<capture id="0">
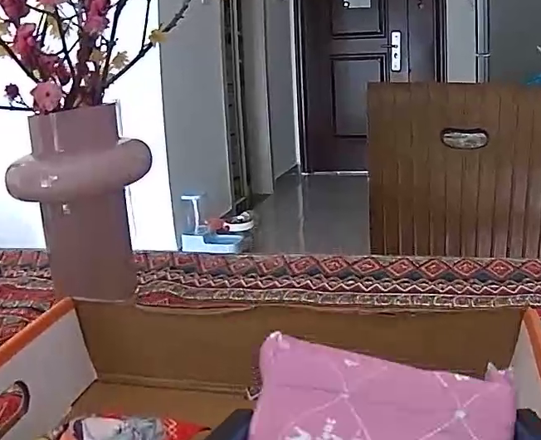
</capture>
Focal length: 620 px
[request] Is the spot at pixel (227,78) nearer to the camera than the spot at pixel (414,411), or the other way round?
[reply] The spot at pixel (414,411)
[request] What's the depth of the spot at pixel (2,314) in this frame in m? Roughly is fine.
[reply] Around 0.6 metres
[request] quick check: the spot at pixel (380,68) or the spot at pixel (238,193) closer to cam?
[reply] The spot at pixel (238,193)
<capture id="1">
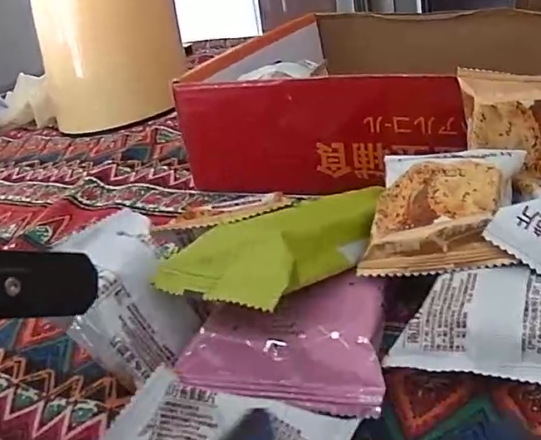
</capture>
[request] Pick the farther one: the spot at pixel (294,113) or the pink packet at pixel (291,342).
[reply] The spot at pixel (294,113)
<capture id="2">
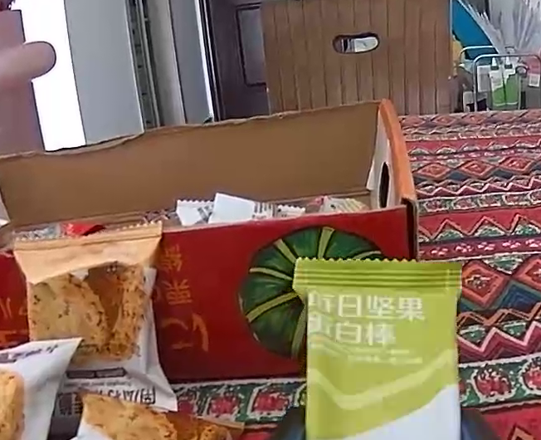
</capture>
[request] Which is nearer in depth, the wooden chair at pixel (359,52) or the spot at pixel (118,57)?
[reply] The wooden chair at pixel (359,52)
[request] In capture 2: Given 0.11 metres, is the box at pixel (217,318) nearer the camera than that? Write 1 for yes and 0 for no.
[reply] 0
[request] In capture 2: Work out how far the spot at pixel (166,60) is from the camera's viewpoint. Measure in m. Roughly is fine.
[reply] Around 3.9 metres
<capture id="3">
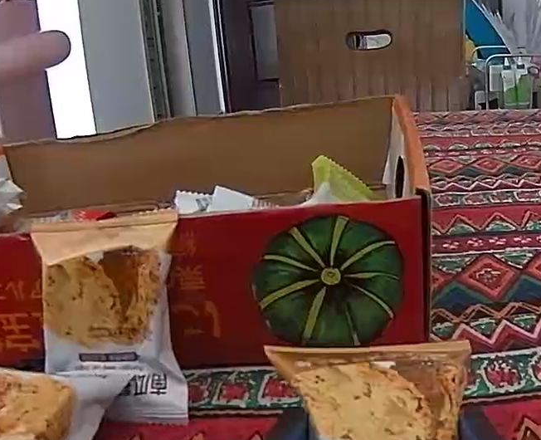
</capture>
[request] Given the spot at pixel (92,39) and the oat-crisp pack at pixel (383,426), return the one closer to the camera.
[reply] The oat-crisp pack at pixel (383,426)
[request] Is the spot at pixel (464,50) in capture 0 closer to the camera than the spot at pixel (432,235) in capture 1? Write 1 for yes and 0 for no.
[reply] 0
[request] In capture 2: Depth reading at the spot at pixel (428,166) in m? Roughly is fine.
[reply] Around 0.5 metres
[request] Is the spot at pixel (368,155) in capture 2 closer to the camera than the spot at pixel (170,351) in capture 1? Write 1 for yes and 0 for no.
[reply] 0
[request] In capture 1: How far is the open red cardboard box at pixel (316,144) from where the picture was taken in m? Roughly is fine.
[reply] Around 0.3 metres
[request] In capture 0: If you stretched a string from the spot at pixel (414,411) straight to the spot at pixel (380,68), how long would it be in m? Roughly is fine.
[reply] Around 4.8 metres
